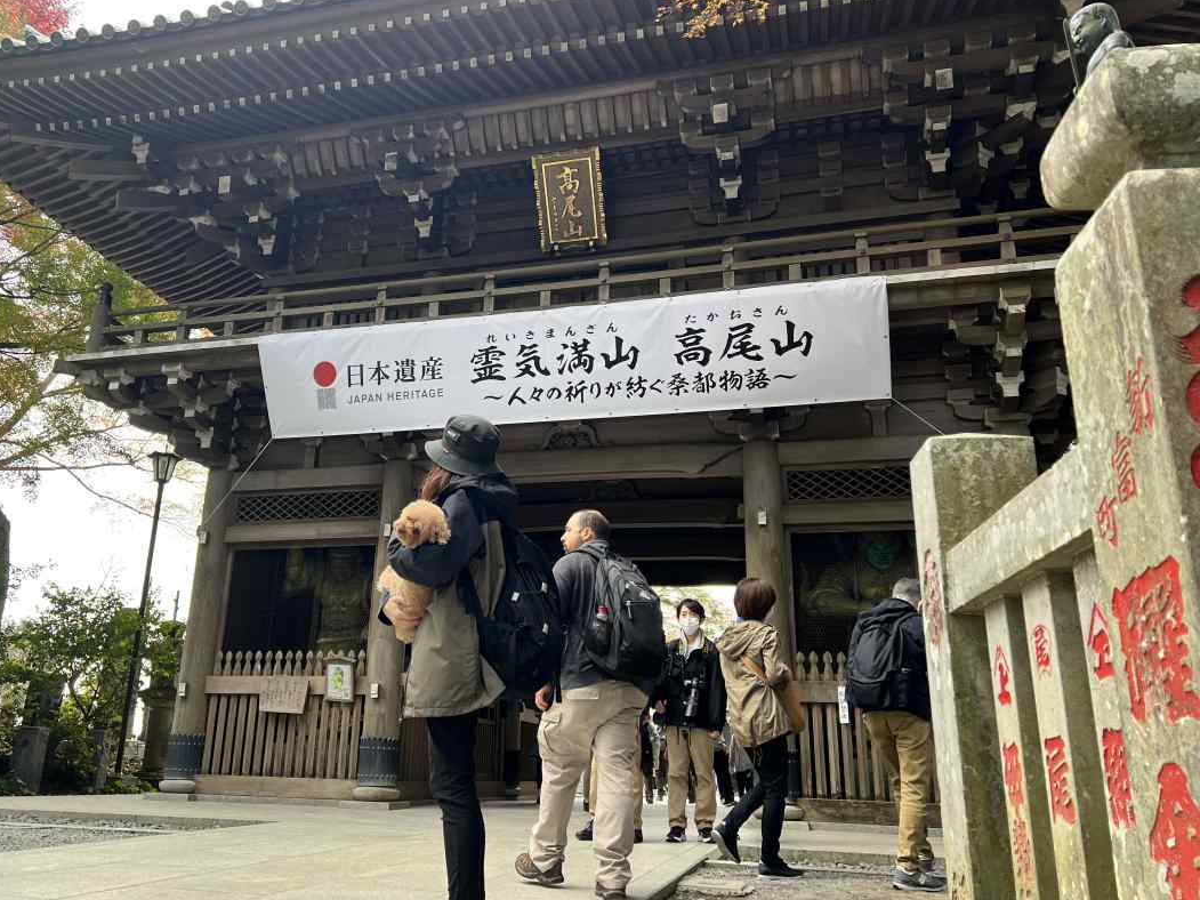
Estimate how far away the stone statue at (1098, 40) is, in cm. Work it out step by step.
Opposite edges: (1070, 49), (1119, 18)
Physical size ≈ 12.9 cm
Size in the image = √((1119 − 1070)² + (49 − 18)²) = 58 px
Focal length ≈ 920 px
Depth = focal length × physical size / size in the image = 920 × 12.9 / 58 = 204.6 cm
